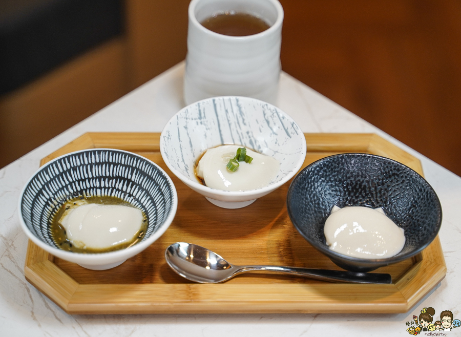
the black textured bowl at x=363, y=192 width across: 11.8 cm
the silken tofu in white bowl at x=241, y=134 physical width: 11.9 cm
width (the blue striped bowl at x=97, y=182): 11.8 cm
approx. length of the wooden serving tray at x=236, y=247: 29.7 cm
